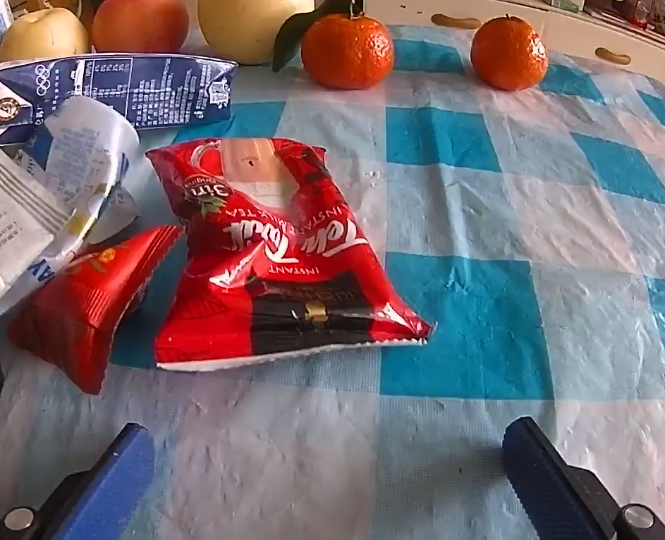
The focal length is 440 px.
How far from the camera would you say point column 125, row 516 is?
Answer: 8.2 cm
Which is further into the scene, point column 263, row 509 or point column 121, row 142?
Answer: Point column 121, row 142
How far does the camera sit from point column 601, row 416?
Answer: 11.2 cm
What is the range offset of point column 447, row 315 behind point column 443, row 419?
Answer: 2.3 cm
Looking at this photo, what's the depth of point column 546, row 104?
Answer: 24.3 cm
